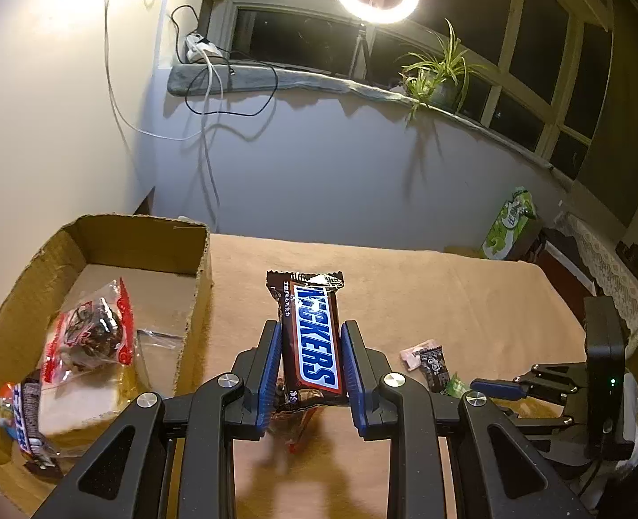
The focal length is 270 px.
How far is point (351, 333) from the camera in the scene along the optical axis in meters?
0.11

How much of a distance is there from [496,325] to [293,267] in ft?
0.87

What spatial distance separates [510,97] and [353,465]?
2.02 m

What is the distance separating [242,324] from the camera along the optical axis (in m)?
0.23

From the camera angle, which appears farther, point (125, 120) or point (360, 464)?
point (125, 120)

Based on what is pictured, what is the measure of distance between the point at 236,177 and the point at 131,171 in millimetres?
271

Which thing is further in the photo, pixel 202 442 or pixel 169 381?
pixel 169 381

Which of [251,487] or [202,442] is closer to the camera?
[202,442]

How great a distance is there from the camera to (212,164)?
620 millimetres

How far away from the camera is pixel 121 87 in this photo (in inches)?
12.94

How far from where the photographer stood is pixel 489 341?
0.870 ft

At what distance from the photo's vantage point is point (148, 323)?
0.640 ft

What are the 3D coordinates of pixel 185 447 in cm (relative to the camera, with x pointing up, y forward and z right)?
(-4.6, 4.9, -3.2)

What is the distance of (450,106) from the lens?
1.963 feet

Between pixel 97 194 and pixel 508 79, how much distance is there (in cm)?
204.8

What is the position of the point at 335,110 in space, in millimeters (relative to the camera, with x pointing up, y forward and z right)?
(355, 582, 42)

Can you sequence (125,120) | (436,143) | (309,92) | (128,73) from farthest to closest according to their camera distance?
(436,143) → (309,92) → (125,120) → (128,73)

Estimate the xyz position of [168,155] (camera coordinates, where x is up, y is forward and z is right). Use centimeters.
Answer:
(26.4, 58.1, -38.1)

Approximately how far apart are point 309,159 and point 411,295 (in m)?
0.48

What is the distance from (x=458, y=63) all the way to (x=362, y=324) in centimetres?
80.0

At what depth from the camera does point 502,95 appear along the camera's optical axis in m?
1.21

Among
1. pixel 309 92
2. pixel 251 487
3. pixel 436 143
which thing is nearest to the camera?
pixel 251 487

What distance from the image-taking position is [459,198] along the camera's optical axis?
30.96 inches
